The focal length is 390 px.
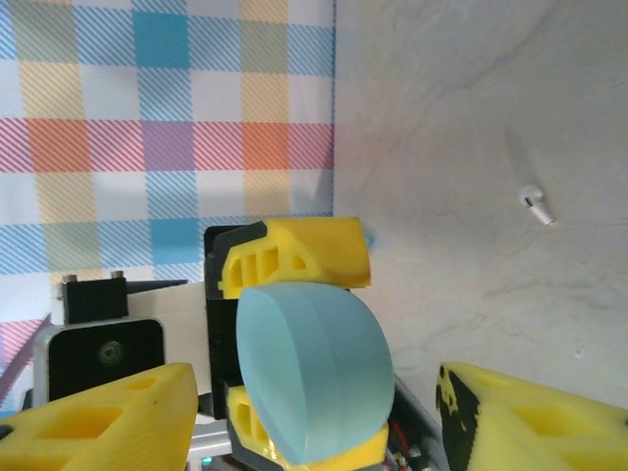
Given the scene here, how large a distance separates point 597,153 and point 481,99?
0.395 ft

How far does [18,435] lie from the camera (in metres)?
0.061

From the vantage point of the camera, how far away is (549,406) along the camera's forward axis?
2.73 inches

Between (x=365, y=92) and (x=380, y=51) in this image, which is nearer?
(x=380, y=51)

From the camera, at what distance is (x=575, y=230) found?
0.251 metres

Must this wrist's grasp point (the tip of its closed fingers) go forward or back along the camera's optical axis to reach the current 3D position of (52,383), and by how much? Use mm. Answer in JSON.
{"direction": "forward", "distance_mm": 38}

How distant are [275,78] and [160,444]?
28.35 inches

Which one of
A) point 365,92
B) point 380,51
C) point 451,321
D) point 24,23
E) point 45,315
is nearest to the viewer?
point 451,321

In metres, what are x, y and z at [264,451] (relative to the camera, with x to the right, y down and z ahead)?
(-0.015, 0.070, 0.125)

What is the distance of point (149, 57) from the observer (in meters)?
0.650

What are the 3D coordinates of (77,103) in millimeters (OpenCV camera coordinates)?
(-386, -222, 635)

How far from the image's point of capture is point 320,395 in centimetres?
7.6

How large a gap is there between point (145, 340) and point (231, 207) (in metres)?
0.598

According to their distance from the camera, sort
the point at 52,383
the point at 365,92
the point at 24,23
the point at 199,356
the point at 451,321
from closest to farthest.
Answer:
1. the point at 52,383
2. the point at 199,356
3. the point at 451,321
4. the point at 365,92
5. the point at 24,23

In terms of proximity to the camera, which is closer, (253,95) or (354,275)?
(354,275)

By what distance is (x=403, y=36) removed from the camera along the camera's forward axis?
1.472ft

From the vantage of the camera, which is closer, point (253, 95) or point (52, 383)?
point (52, 383)

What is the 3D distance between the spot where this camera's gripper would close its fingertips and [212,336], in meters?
0.085

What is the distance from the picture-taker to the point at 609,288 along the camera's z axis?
231 millimetres

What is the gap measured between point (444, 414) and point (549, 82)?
26.6 centimetres

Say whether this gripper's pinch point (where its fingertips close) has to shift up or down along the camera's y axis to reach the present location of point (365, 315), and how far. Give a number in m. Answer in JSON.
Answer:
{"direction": "up", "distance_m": 0.017}

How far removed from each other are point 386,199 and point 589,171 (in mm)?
287

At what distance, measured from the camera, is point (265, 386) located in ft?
0.313

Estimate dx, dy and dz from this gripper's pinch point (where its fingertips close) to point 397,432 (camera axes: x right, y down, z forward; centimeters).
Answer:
(11.0, 21.0, 38.9)

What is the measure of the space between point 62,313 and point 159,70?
2.034 feet

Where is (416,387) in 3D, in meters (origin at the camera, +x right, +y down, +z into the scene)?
(0.130, 0.182, 0.464)

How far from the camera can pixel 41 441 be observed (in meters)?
0.060
